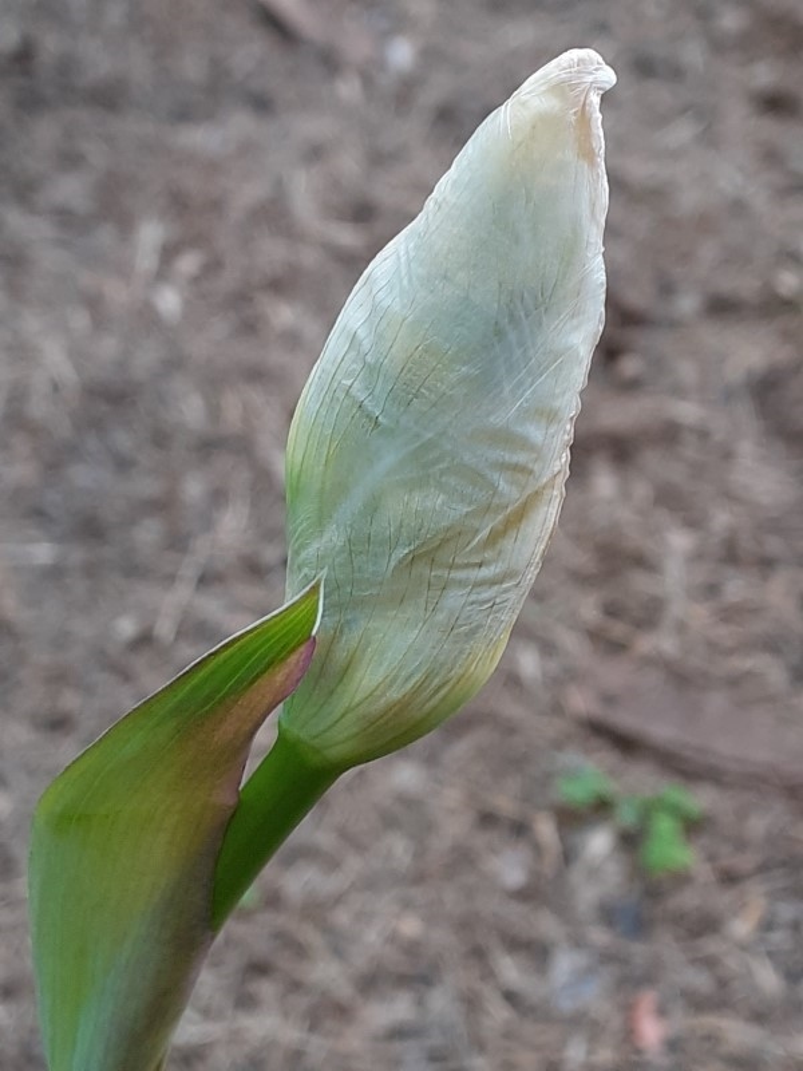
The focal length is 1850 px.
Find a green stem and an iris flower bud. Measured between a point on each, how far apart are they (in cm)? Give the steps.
Green stem: at (265, 819), depth ≈ 21.2 cm
Iris flower bud: at (447, 425), depth ≈ 19.6 cm
Offset in the image plane ≈ 4.9 cm
Depth offset = 21.2 − 19.6 = 1.6 cm
Straight-line distance = √(offset in the image plane² + depth offset²) = √(4.9² + 1.6²) = 5.2 cm
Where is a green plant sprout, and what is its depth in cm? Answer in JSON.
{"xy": [640, 817], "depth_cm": 47.8}
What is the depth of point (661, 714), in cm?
50.6
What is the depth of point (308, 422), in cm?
20.6
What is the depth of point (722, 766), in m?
0.495
